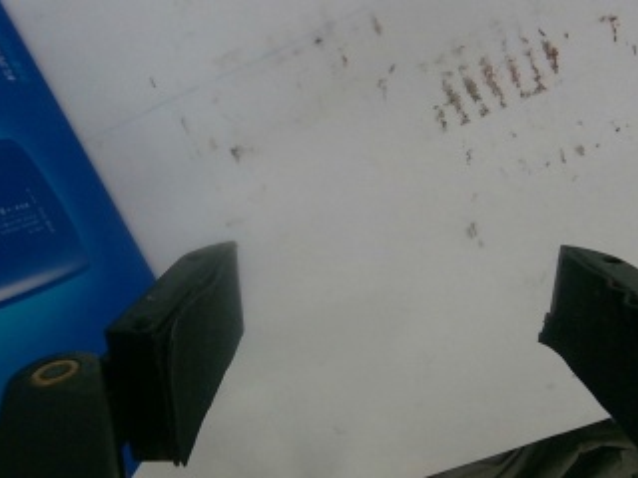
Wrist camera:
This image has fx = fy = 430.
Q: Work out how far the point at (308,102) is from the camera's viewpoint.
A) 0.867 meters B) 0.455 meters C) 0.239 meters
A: C
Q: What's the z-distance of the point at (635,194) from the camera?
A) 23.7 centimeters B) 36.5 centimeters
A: A
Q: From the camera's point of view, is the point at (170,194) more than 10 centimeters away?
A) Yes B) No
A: A
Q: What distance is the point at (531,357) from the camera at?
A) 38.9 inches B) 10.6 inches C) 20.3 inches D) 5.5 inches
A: B
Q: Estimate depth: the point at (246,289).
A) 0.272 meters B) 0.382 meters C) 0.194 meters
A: A
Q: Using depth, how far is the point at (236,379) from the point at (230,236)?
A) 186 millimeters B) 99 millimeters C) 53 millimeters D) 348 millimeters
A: B
